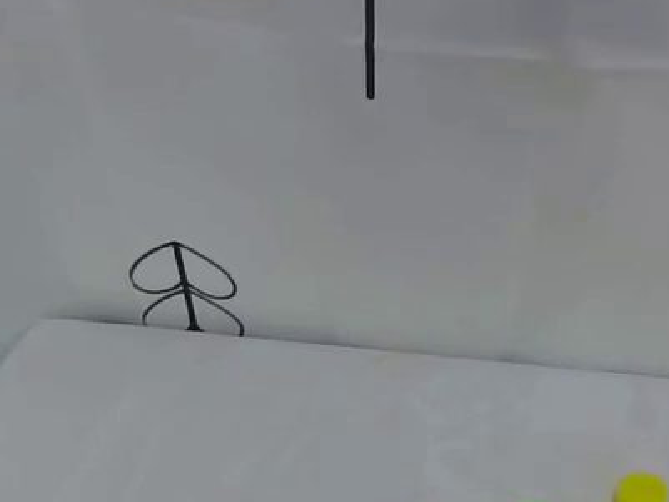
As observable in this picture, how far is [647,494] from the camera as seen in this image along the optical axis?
1.588 feet

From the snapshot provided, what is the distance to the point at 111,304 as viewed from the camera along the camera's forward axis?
676mm

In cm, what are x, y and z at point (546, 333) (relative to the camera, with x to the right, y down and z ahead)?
(16.2, 7.0, 58.7)

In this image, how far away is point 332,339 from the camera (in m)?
0.650

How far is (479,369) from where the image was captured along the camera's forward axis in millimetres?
618

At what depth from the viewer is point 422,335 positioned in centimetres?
62.2

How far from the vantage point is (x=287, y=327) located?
661mm

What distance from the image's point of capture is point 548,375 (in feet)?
1.999

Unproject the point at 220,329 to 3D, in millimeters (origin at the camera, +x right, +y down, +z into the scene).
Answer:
(-98, 77, 686)

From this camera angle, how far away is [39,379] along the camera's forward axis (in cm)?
61.5

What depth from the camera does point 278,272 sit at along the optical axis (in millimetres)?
622
